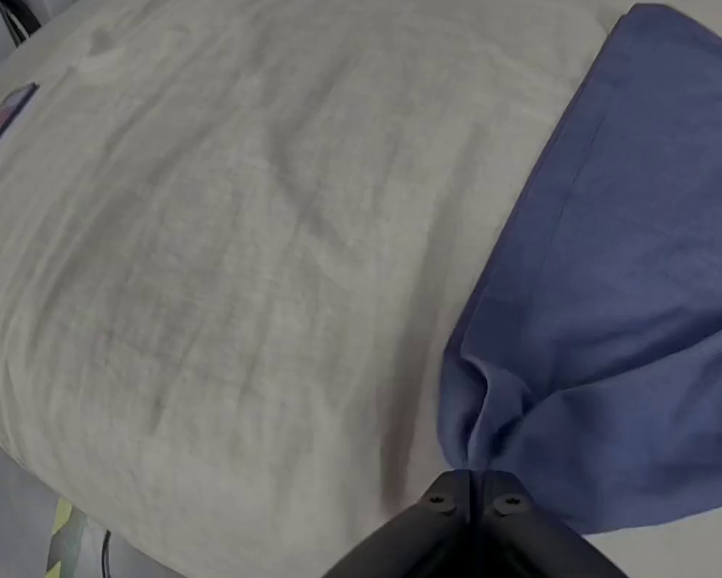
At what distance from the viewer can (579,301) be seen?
0.530ft

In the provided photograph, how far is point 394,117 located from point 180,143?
140 mm

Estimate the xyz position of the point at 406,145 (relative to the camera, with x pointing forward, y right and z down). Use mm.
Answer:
(217, 22, -78)

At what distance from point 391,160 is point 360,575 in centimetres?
19.1

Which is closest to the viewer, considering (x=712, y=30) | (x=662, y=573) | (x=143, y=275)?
(x=662, y=573)

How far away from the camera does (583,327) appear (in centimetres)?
15.7

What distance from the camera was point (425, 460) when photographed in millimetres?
143

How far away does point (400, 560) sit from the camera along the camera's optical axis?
0.223 ft

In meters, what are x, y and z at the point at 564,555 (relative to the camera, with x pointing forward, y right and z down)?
(0.061, 0.035, 0.051)

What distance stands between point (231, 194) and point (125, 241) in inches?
2.71

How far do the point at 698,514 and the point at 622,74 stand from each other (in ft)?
0.944

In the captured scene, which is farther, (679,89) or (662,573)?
(679,89)

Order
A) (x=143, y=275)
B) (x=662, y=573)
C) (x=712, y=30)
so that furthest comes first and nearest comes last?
(x=712, y=30)
(x=143, y=275)
(x=662, y=573)

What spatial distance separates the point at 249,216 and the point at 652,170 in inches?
8.78

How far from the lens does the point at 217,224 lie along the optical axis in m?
0.210

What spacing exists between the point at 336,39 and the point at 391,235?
0.650 feet

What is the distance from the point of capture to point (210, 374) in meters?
0.171

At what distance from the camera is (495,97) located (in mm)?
230

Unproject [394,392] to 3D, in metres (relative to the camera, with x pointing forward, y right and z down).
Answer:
(0.156, 0.012, 0.040)

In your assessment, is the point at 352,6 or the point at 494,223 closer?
the point at 494,223

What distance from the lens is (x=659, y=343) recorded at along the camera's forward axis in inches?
5.77

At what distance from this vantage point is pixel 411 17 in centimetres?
29.3

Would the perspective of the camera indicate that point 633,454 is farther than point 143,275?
No
